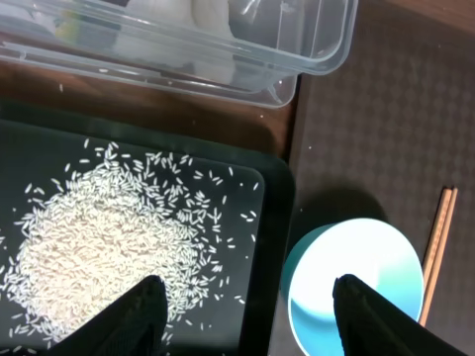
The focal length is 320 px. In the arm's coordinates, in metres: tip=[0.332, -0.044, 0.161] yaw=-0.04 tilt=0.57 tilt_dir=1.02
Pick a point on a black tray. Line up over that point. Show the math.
Black tray: pixel (38, 136)
Going straight down, the gripper lands at: (184, 226)
Error right in the image ≈ -0.104 m
Error up in the image ≈ 0.066 m
Image right, in the arm's axes = (cos(yaw), sin(yaw)) = (cos(-0.04), sin(-0.04)) = (0.999, -0.040)
Image up, in the arm's axes = (-sin(yaw), cos(yaw)) = (0.040, 0.999)
Move = error right * image right + error up * image up = -0.104 * (0.999, -0.040) + 0.066 * (0.040, 0.999) = (-0.101, 0.070) m
Goal = tip + move = (0.332, -0.044) + (-0.101, 0.070) = (0.231, 0.026) m
Distance to move = sqrt((-0.101)^2 + 0.070^2) = 0.123 m
Lined up before moving (within 0.02 m)? 0.123 >= 0.02, so no
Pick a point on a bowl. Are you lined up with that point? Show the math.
Bowl: pixel (360, 247)
Going straight down, the gripper lands at: (184, 226)
Error right in the image ≈ 0.150 m
Error up in the image ≈ -0.021 m
Image right, in the arm's axes = (cos(yaw), sin(yaw)) = (cos(-0.04), sin(-0.04)) = (0.999, -0.040)
Image up, in the arm's axes = (-sin(yaw), cos(yaw)) = (0.040, 0.999)
Move = error right * image right + error up * image up = 0.150 * (0.999, -0.040) + (-0.021) * (0.040, 0.999) = (0.149, -0.027) m
Goal = tip + move = (0.332, -0.044) + (0.149, -0.027) = (0.481, -0.071) m
Distance to move = sqrt(0.149^2 + (-0.027)^2) = 0.151 m
Lined up (within 0.02 m)? 0.151 >= 0.02, so no
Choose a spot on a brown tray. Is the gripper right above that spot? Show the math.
Brown tray: pixel (425, 119)
Going straight down, the gripper lands at: (184, 226)
Error right in the image ≈ 0.236 m
Error up in the image ≈ 0.102 m
Image right, in the arm's axes = (cos(yaw), sin(yaw)) = (cos(-0.04), sin(-0.04)) = (0.999, -0.040)
Image up, in the arm's axes = (-sin(yaw), cos(yaw)) = (0.040, 0.999)
Move = error right * image right + error up * image up = 0.236 * (0.999, -0.040) + 0.102 * (0.040, 0.999) = (0.240, 0.092) m
Goal = tip + move = (0.332, -0.044) + (0.240, 0.092) = (0.572, 0.048) m
Distance to move = sqrt(0.240^2 + 0.092^2) = 0.257 m
Lined up (within 0.02 m)? 0.257 >= 0.02, so no
